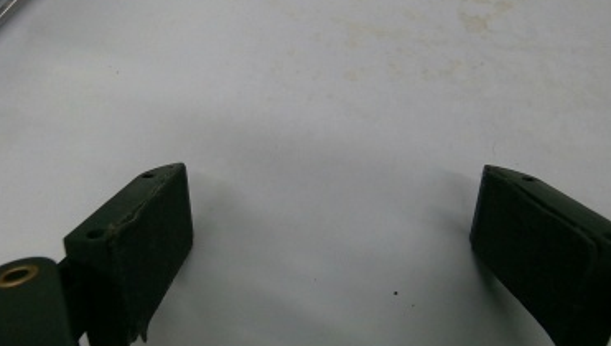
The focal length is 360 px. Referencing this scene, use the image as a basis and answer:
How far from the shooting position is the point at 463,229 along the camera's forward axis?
136 mm

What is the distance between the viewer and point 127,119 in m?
0.160

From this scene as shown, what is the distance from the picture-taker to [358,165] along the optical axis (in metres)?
0.147

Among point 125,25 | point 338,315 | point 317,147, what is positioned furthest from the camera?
point 125,25

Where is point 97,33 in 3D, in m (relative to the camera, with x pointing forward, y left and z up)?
(0.179, 0.105, 0.071)

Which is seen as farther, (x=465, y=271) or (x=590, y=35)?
(x=590, y=35)

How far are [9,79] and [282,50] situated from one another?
13.3cm

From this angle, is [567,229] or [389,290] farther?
[389,290]

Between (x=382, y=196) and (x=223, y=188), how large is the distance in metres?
0.064

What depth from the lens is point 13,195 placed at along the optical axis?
14.8 centimetres

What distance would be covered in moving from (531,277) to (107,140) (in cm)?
16.2

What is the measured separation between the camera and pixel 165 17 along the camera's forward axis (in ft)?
0.596

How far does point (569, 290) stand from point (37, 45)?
233 millimetres

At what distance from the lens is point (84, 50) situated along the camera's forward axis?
17.6cm

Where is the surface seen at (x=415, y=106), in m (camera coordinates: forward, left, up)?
(0.157, -0.048, 0.029)

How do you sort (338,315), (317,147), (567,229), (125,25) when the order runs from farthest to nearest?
(125,25), (317,147), (338,315), (567,229)

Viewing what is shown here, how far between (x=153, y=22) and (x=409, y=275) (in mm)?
170

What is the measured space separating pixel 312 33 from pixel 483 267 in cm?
12.7

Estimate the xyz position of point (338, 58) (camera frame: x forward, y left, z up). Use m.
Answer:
(0.168, -0.015, 0.054)

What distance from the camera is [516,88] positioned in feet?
0.519

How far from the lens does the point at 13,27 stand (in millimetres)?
182

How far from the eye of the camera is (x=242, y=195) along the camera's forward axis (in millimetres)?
144

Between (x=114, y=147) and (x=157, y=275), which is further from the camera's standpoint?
(x=114, y=147)
